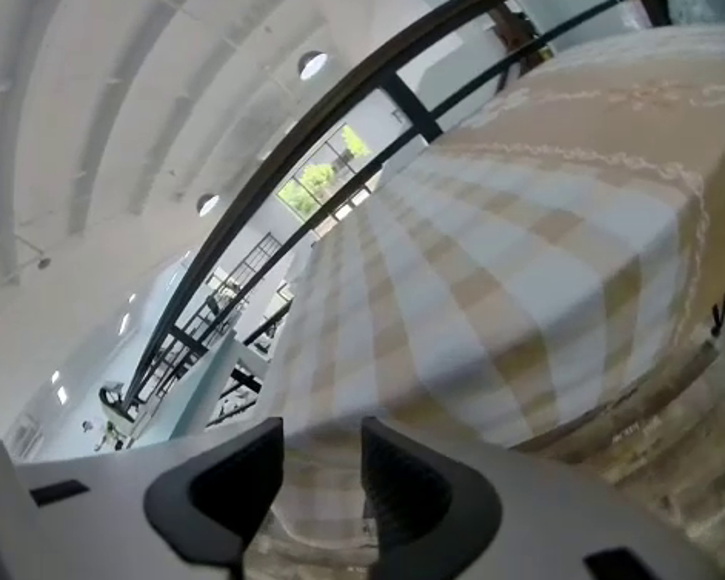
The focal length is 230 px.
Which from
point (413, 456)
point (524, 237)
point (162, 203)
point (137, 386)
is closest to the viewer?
point (413, 456)

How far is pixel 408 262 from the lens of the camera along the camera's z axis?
0.819 feet

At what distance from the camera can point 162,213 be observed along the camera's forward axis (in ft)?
11.818

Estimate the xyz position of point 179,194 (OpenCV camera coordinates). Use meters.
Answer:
(-3.849, -2.184, 3.900)

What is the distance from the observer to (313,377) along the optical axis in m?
0.217

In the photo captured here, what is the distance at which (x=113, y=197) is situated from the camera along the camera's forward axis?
2380 millimetres

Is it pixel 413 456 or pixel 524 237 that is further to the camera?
pixel 524 237

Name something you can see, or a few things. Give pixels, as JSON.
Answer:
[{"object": "tablecloth", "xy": [559, 270]}]

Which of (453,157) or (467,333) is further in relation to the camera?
(453,157)

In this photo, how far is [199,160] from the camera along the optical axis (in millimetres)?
3747

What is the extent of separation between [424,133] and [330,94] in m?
0.264

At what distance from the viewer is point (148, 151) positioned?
8.300 ft

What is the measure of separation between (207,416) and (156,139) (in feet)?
14.799

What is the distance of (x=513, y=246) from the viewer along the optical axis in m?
0.164

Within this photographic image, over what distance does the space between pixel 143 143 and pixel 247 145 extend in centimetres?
267.6

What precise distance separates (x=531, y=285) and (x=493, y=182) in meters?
0.159

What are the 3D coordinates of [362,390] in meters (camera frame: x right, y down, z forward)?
(0.002, 0.075, 0.167)

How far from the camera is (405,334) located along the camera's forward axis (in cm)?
18.1
